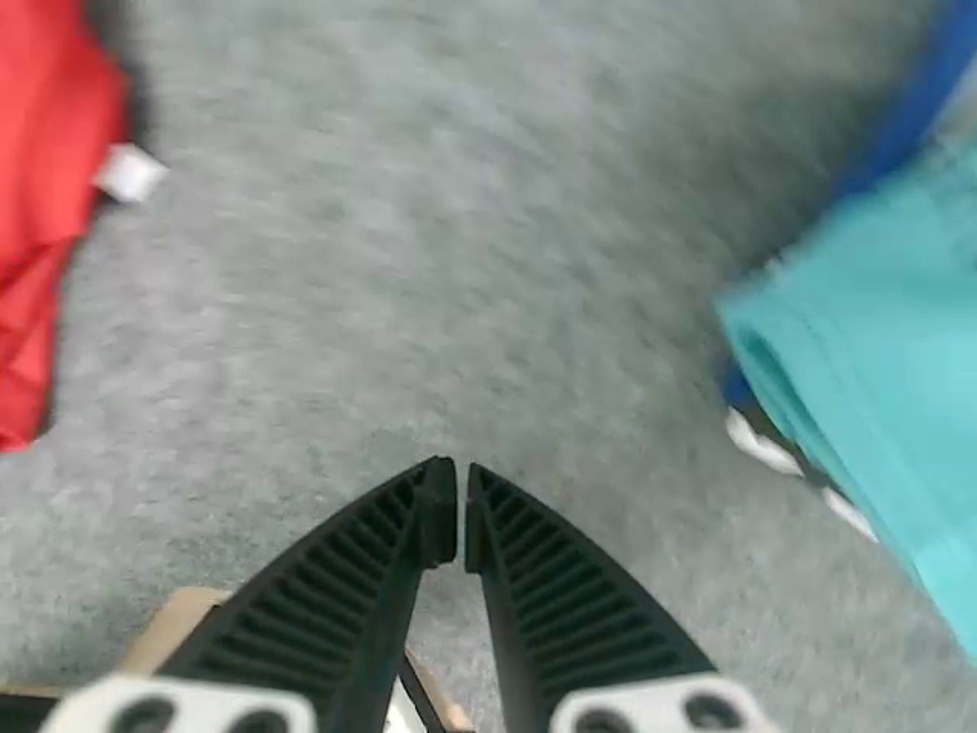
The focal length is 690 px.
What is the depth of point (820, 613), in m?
0.279
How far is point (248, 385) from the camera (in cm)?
23.9
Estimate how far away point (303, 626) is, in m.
0.090
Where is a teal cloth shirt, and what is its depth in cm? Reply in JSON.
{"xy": [870, 367], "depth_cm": 18.7}
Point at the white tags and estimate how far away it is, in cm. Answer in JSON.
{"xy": [760, 442], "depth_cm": 23.3}
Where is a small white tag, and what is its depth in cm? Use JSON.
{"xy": [128, 177], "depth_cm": 21.8}
